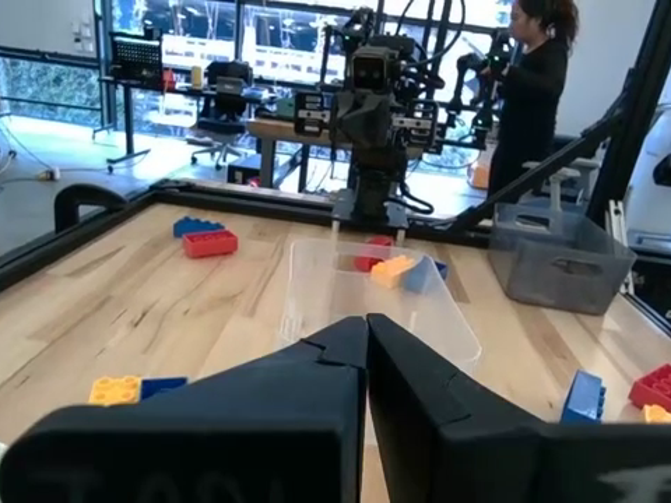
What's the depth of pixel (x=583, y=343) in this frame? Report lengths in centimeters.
51 cm
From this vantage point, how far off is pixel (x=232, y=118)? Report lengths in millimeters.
3895 mm
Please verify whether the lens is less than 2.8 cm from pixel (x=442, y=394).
No
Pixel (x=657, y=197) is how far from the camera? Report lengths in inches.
145 in
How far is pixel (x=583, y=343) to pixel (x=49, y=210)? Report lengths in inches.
130 in
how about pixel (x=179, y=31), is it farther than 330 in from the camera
No
